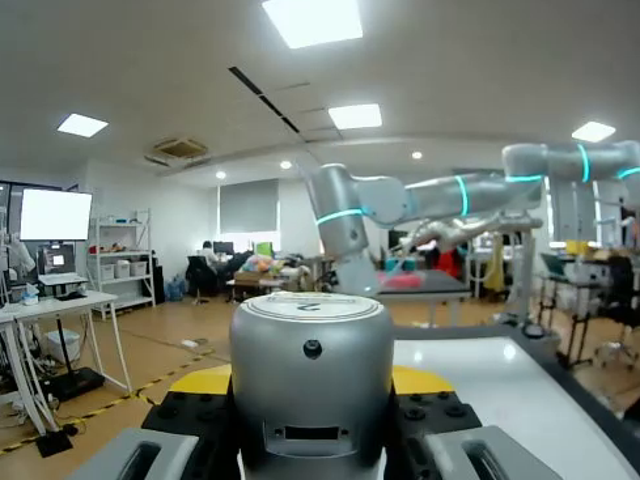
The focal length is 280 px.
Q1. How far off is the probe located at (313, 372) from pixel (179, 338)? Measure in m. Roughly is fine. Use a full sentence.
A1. Going straight from pixel (179, 338) to the probe located at (313, 372) covers 3.32m.

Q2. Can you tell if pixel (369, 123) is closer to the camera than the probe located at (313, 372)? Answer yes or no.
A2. no

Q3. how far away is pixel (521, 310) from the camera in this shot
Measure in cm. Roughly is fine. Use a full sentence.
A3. Pixel (521, 310) is at a depth of 187cm.

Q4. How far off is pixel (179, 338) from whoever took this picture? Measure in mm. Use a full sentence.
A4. Pixel (179, 338) appears at a camera distance of 2760mm.

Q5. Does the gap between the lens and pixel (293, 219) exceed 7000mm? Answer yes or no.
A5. no

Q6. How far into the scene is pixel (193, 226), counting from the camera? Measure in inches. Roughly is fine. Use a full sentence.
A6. The distance between the lens and pixel (193, 226) is 214in.

